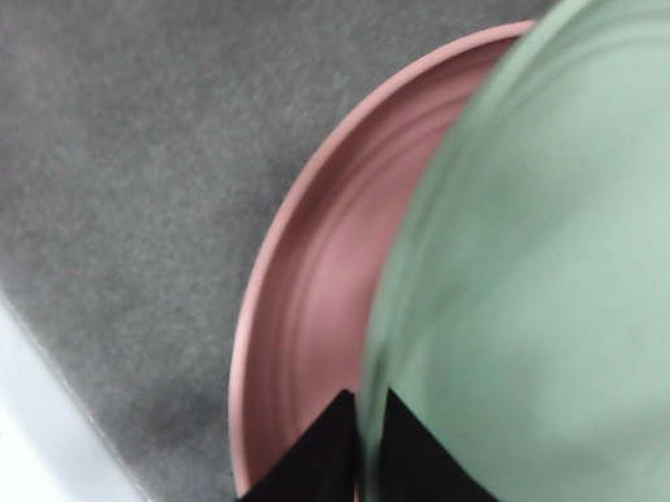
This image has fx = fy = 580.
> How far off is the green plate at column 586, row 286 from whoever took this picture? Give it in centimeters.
14.5
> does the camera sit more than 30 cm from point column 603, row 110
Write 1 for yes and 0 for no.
0
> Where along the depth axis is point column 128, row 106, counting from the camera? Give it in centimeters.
17.1
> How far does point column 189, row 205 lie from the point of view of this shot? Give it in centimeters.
17.4
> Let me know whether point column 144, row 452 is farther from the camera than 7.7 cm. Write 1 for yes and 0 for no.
1
